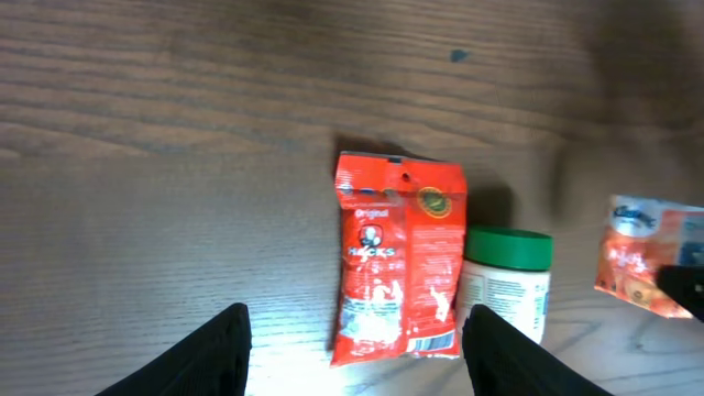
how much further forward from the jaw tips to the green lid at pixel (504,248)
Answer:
~14.5 cm
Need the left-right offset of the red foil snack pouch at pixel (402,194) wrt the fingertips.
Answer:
3.5 cm to the right
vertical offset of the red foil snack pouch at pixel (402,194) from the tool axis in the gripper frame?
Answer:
4.3 cm down
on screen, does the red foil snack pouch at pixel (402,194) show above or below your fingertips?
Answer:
above
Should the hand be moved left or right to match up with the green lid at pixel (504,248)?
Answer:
right
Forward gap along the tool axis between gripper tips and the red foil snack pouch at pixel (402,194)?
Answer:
~17.1 cm
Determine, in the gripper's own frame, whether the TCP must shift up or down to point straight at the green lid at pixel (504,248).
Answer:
down
